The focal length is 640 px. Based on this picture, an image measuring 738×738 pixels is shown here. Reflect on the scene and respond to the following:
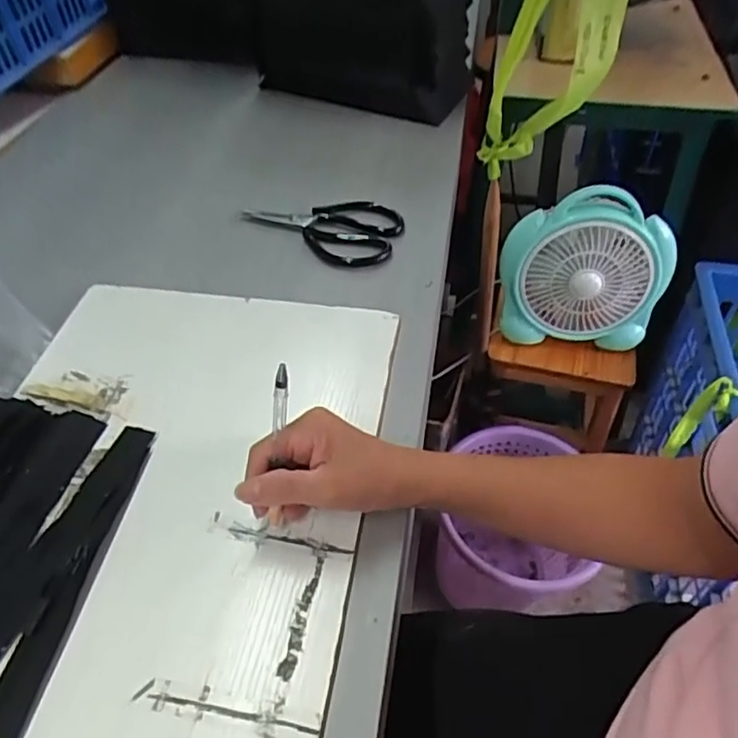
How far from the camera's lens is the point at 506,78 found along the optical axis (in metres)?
0.871

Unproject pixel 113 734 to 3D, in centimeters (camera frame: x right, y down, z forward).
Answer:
(-14.9, 21.3, 37.1)

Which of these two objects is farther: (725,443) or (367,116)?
(367,116)

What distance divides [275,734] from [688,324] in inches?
39.02

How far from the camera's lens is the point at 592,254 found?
35.44 inches

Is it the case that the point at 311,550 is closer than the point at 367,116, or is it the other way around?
the point at 311,550

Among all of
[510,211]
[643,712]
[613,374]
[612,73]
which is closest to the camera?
[643,712]

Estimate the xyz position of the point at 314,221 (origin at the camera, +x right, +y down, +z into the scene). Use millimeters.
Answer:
(-61, -165, 712)

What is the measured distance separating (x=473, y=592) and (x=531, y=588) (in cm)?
14.5

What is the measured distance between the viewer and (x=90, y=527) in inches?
17.77

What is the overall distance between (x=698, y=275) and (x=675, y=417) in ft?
0.797

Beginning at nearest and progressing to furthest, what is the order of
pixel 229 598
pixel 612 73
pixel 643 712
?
pixel 643 712 → pixel 229 598 → pixel 612 73

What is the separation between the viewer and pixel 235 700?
15.05 inches

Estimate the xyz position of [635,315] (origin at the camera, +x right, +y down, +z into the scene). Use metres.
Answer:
(0.397, -0.080, 0.947)

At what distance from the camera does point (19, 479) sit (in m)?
0.472

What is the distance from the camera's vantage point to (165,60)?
1033mm

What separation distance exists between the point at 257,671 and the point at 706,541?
0.310 m

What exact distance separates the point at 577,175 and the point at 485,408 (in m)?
1.378

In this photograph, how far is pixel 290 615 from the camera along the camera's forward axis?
41.5cm

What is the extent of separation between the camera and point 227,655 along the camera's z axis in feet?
1.312

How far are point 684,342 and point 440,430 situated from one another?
19.48 inches

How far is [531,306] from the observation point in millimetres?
958

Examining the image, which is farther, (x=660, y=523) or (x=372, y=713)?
(x=660, y=523)
